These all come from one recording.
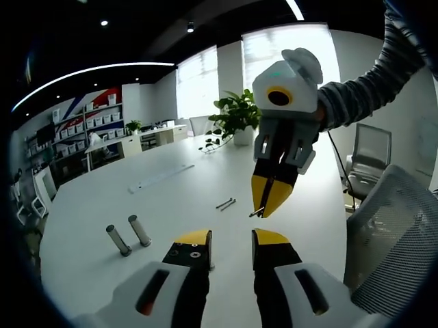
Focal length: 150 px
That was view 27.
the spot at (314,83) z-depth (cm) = 11.9
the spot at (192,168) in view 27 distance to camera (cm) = 57.9
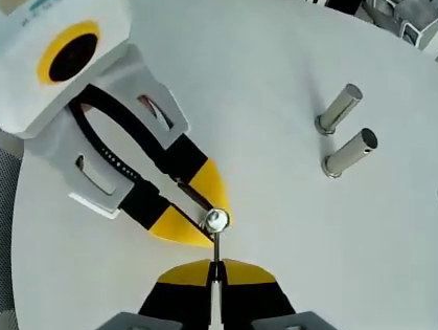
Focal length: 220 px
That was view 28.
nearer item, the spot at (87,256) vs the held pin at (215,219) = held pin at (215,219)
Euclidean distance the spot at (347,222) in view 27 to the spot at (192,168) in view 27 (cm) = 56.5
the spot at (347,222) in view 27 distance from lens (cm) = 24.8
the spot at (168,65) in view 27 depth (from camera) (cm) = 335.5
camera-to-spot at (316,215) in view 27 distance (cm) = 27.3
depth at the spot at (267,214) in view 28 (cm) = 18.4
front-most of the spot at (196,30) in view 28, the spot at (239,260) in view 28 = spot at (239,260) in view 28
